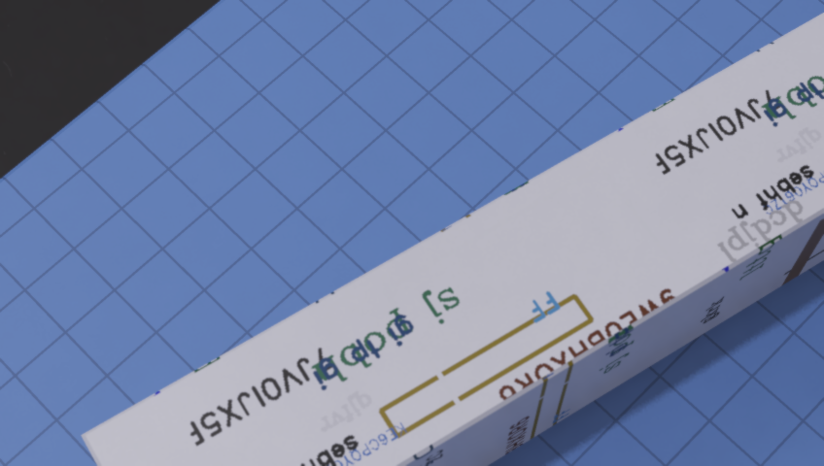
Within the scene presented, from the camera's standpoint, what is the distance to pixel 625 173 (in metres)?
0.330

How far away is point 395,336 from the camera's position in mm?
315

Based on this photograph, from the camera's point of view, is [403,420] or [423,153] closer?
[403,420]

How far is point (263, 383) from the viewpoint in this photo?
31.1cm

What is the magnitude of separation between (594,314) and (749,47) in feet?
0.371

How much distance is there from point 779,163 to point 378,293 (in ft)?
0.304

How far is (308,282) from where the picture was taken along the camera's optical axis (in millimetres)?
369

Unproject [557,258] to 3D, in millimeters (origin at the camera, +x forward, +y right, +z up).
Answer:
(322, 31, -5)

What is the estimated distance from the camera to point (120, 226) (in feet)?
1.230

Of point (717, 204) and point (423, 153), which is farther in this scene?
point (423, 153)

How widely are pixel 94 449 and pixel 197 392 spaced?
0.024 m

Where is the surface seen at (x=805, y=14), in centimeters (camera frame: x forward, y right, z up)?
(39.8, 10.4, 5.8)

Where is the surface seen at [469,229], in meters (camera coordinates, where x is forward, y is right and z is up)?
(0.325, 0.012, 0.001)

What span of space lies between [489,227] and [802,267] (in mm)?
86

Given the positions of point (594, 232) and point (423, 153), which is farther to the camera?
point (423, 153)

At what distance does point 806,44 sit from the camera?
0.343 metres

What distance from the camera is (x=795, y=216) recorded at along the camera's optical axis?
326mm

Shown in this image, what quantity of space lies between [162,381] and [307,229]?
0.051 meters

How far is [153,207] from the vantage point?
14.84 inches

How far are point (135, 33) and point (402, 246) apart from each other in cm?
89.9

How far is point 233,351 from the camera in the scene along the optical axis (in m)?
0.314
